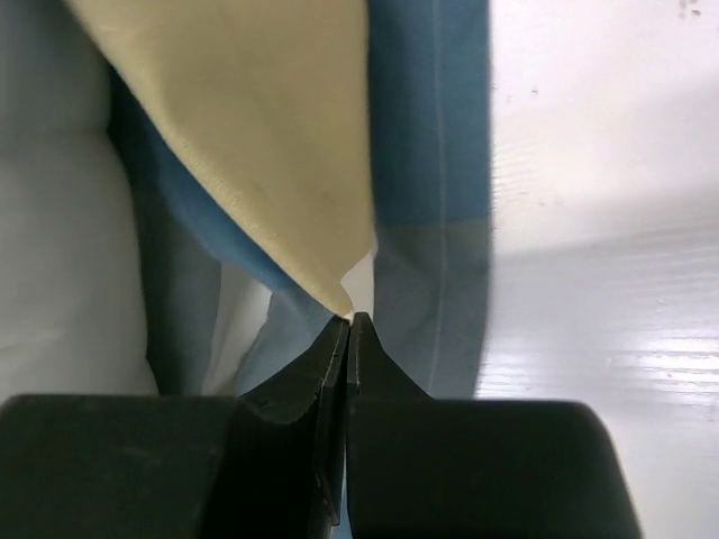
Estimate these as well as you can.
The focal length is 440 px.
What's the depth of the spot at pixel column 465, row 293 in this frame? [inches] The spot at pixel column 465, row 293 lies at roughly 8.1 inches from the camera.
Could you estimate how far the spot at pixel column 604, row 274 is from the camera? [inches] The depth of the spot at pixel column 604, row 274 is 7.3 inches.
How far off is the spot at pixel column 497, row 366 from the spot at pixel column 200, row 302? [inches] Measured point to point, the spot at pixel column 200, row 302 and the spot at pixel column 497, row 366 are 6.4 inches apart.
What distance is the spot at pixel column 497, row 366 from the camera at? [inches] Relative to the camera, the spot at pixel column 497, row 366 sits at a depth of 8.2 inches.
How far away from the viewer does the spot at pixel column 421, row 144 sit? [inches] The camera is separated from the spot at pixel column 421, row 144 by 7.8 inches.
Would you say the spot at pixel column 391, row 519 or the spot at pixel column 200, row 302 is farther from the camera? Of the spot at pixel column 391, row 519 and the spot at pixel column 200, row 302, the more remote from the camera is the spot at pixel column 200, row 302.
